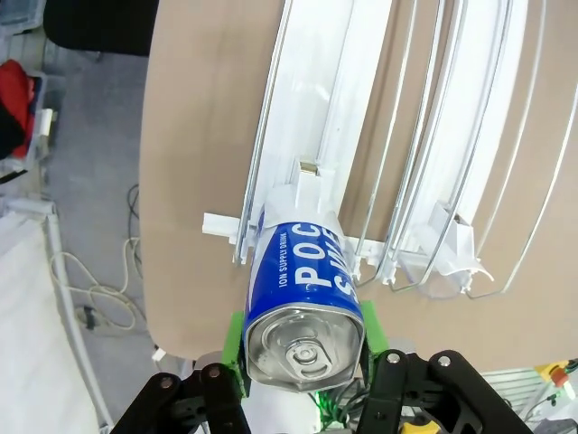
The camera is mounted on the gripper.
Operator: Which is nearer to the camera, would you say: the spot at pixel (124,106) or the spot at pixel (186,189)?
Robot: spot at pixel (186,189)
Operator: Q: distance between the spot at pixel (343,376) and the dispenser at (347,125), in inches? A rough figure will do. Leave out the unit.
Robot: 6
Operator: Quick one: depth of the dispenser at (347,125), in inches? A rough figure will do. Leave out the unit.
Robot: 9
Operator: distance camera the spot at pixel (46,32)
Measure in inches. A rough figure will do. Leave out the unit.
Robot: 22
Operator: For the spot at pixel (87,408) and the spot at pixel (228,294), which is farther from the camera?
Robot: spot at pixel (87,408)
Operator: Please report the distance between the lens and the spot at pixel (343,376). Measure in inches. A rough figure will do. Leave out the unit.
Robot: 5
